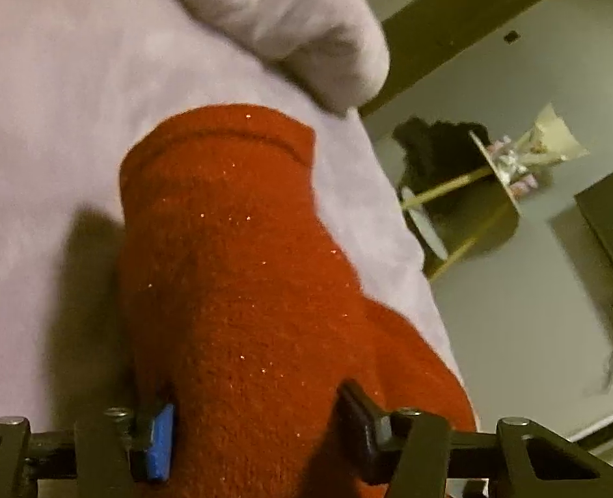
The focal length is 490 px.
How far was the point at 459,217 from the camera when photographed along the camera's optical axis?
7.359 feet

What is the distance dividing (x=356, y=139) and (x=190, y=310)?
2.519 feet

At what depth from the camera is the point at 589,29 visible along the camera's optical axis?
2222 millimetres

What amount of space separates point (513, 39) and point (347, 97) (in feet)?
7.752

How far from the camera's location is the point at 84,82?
312 mm

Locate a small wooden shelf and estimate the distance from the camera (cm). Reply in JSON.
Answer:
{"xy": [487, 194], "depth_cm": 212.2}

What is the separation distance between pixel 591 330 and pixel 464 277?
660 mm

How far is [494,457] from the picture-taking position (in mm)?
88

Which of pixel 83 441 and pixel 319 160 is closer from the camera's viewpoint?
pixel 83 441

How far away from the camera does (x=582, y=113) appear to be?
2.059m

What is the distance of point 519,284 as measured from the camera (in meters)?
1.944

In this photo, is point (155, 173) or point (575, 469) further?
point (155, 173)

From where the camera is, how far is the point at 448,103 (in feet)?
8.818

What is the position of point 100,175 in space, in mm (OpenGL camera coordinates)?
(-124, 46, -277)

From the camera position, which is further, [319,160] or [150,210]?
[319,160]

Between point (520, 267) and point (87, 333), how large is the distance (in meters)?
2.043

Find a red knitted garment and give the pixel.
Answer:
(233, 285)

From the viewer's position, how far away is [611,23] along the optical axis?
2135 mm

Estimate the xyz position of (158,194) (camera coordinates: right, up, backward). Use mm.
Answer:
(-62, 24, -198)
